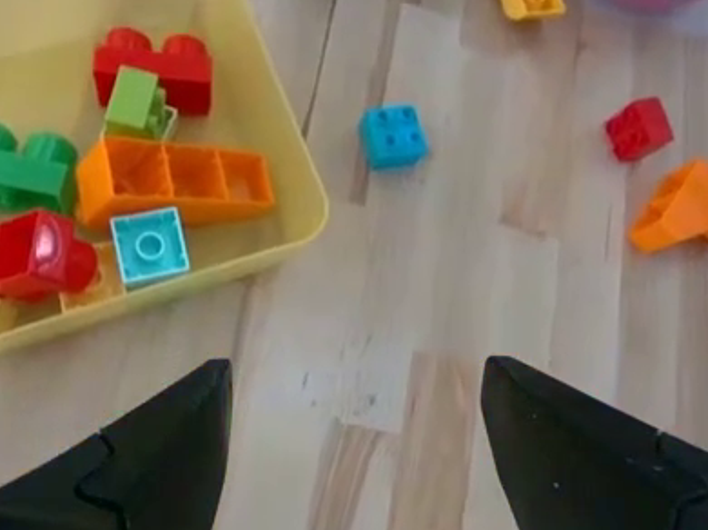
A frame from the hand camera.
Pushing the orange toy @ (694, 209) from its left side in the image, would it travel toward the edge or the middle of the photo?
[a] the edge
[b] the middle
[a] the edge
If this photo were cut into a left photo and a right photo, which one, left or right, would the orange toy mostly be missing from?
[a] right
[b] left
[b] left
